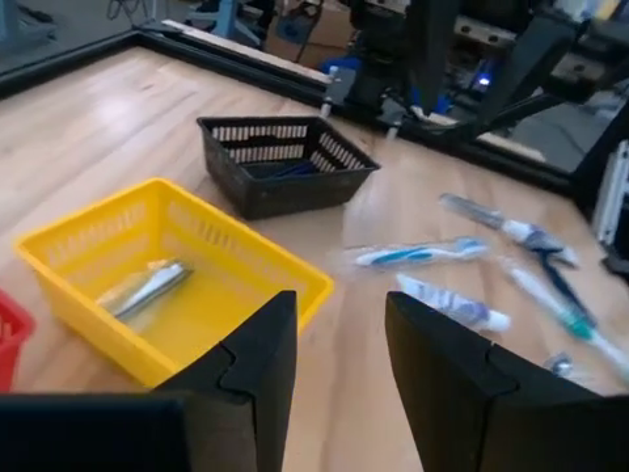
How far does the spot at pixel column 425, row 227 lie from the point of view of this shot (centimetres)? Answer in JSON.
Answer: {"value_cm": 47.3}
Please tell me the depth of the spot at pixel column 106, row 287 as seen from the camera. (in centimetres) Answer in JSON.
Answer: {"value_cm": 28.0}
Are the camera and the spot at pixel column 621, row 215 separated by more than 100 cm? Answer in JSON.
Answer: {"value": false}
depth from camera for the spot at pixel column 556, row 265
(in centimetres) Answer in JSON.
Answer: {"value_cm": 49.6}
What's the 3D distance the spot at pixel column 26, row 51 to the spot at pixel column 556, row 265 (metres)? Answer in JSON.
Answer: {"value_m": 3.016}
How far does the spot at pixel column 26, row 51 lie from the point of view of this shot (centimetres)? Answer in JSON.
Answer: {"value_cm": 246.4}
